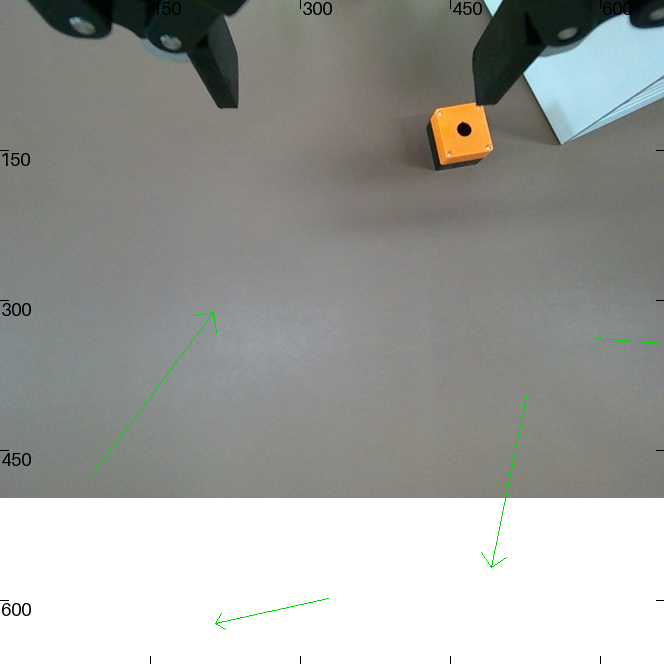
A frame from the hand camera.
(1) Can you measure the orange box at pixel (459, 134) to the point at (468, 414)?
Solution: 41.9 cm
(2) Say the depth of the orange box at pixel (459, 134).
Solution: 59.0 cm
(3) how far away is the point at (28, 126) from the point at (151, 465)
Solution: 57.5 cm
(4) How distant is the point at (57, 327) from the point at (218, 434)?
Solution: 29.8 cm
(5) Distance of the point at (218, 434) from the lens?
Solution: 59.5 cm
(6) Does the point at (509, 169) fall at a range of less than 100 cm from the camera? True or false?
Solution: true
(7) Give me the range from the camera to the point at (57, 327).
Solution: 61.2 cm
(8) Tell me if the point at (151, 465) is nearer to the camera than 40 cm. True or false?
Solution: false
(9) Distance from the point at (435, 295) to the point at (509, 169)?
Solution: 24.1 cm
